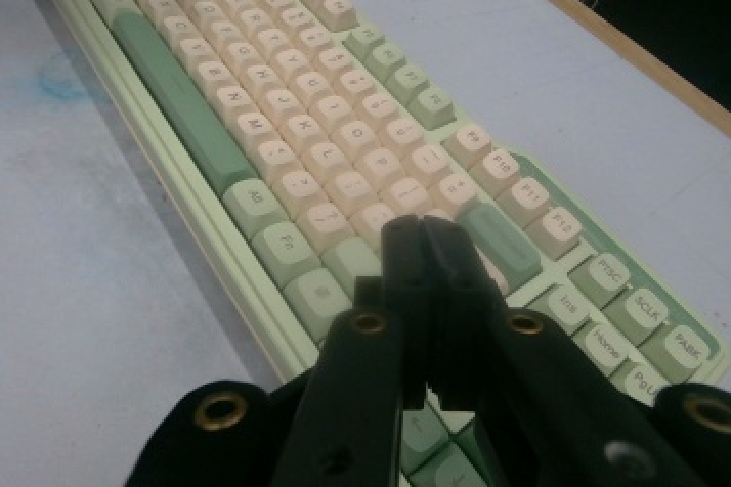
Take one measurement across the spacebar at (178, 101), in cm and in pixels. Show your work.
Real size ≈ 1.7 cm
Endpoints: (163, 112), (195, 89)
Apparent size = √((195 - 163)² + (112 - 89)²) = 39 px
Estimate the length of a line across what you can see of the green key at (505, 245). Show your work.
Real size ≈ 3.5 cm
Endpoints: (475, 207), (529, 276)
Apparent size = √((529 - 475)² + (276 - 207)²) = 88 px
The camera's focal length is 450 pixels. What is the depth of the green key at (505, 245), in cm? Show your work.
Distance from the camera = focal length · real size / apparent size = 450 · 3.5 / 88 = 17.9 cm
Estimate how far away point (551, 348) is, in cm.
6.7
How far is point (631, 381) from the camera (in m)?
0.155
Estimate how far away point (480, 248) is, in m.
0.180
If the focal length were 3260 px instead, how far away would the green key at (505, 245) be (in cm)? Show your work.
Distance from the camera = focal length · real size / apparent size = 3260 · 3.5 / 88 = 129.7 cm
